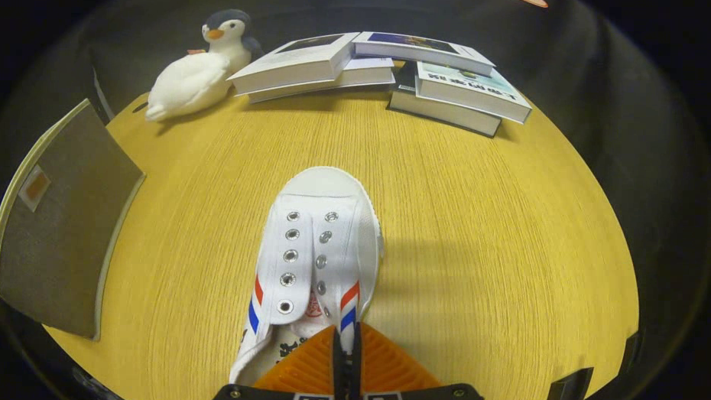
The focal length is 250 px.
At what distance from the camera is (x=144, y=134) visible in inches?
13.66

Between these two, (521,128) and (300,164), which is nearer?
(300,164)

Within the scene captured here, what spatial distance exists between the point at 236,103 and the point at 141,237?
293mm

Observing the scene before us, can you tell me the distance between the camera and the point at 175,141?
32.0cm

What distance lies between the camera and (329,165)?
0.273 meters

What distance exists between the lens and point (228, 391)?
0.055 metres

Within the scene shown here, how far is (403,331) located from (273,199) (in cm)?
18.5

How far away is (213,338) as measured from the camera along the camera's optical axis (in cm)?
15.5

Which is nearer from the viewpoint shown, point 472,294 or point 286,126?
point 472,294

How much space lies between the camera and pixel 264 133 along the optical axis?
0.313m

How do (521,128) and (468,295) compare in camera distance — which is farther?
(521,128)

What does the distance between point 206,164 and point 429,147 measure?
282 millimetres

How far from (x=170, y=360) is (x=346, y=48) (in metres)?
0.512

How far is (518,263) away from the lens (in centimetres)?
19.8

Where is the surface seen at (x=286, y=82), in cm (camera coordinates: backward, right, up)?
(-30.0, -9.1, 18.8)

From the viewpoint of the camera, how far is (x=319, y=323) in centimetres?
13.6

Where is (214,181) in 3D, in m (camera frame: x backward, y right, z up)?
(-0.261, -0.164, 0.029)

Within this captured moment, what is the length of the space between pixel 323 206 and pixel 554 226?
0.863 ft

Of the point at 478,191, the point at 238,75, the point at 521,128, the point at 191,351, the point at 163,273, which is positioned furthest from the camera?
the point at 521,128

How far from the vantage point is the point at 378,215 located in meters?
0.232

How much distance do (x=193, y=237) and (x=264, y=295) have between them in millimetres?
142

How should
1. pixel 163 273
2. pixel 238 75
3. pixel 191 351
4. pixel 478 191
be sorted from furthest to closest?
pixel 238 75
pixel 478 191
pixel 163 273
pixel 191 351

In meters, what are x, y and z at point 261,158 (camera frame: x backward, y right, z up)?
(-0.282, -0.111, 0.059)
